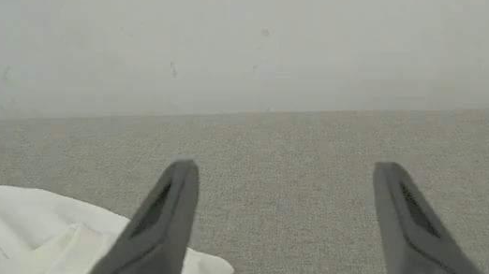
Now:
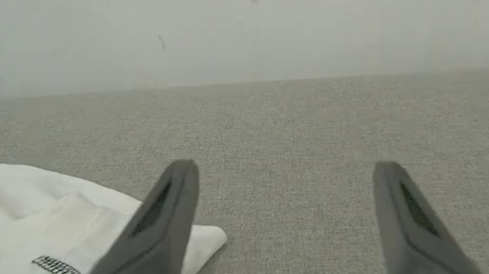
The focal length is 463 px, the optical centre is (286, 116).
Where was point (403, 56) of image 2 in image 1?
[407, 92]
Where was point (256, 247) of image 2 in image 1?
out of view
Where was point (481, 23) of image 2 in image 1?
[484, 63]
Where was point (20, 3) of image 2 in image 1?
[37, 26]
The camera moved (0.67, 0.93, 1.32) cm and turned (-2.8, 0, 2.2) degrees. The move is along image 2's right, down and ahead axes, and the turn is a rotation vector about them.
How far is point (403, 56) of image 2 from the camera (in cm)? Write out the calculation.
Same point in image 1: (407, 92)
Lens distortion: small
With the camera's turn undone = (407, 92) rotated by (2.8, 0, -2.2) degrees = (406, 65)
Parallax in y = 65 - 56 = 9 px, too small to triangulate
Depth ≈ 60.7 cm
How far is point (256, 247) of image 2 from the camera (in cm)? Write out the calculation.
Same point in image 1: out of view, so can't triangulate
Depth ≈ 26.5 cm
